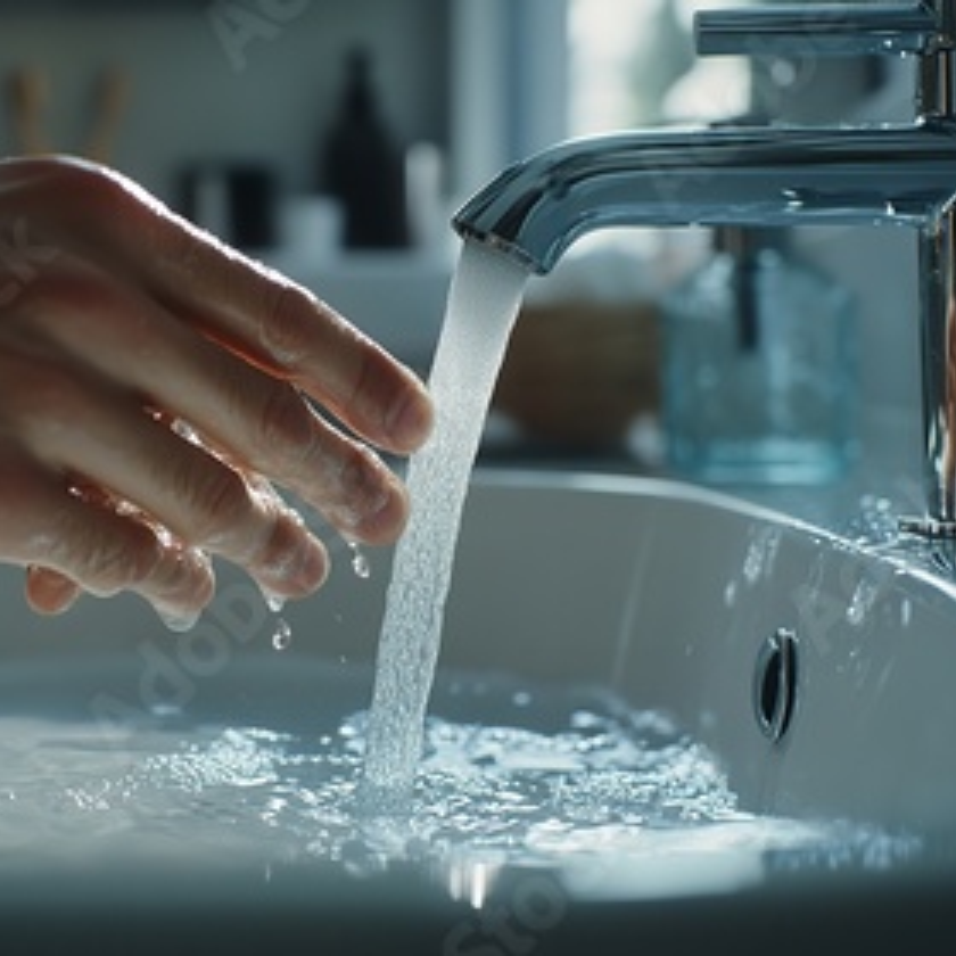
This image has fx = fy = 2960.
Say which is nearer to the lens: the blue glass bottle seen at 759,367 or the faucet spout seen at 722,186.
The faucet spout
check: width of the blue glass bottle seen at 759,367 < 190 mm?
Yes
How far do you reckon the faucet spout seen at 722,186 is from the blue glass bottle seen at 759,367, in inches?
17.1 in
